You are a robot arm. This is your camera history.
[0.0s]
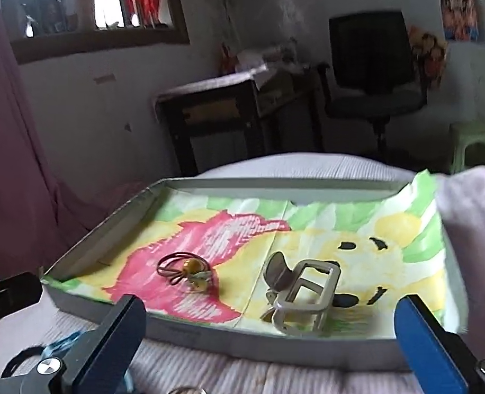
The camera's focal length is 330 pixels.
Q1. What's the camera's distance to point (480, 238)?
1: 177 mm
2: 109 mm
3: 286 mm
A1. 3

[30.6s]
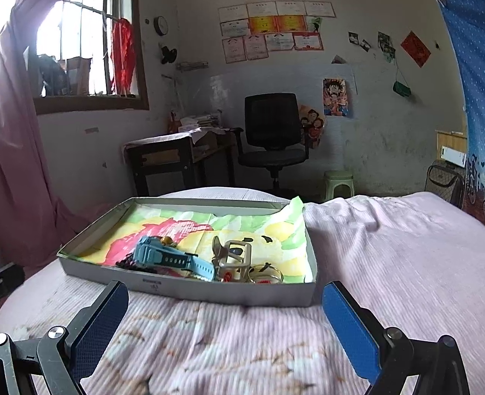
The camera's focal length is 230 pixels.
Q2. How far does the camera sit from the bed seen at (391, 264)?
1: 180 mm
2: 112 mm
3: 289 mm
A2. 3

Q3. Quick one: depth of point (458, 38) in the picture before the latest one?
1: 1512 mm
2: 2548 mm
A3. 1

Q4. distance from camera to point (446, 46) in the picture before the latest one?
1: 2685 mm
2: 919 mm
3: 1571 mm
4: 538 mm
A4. 3

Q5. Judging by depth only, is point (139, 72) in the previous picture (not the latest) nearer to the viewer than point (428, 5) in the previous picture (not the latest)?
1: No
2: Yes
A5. 2

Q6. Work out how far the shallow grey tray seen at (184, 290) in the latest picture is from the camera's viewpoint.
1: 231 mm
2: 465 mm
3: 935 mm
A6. 1

